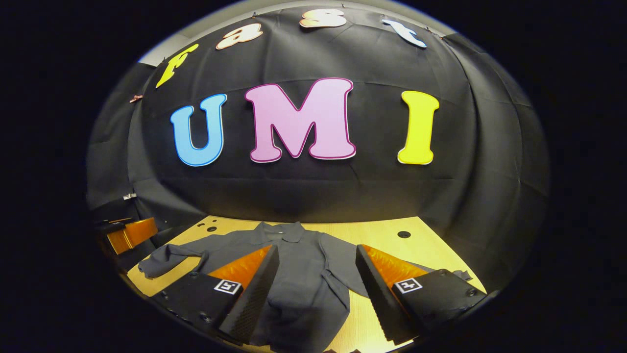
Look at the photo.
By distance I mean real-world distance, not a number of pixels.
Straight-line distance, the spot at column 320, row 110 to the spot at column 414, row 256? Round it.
24 in
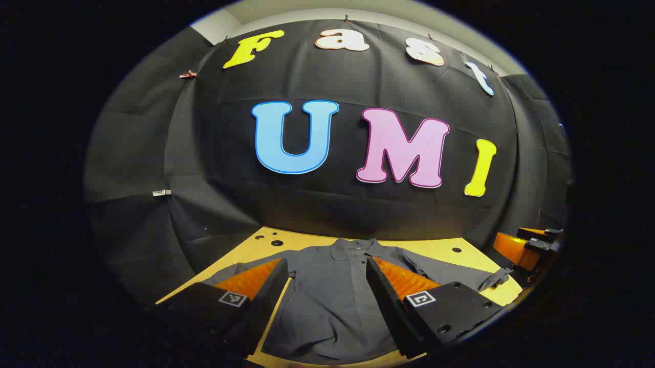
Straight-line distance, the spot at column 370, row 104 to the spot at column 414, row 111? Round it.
7 in
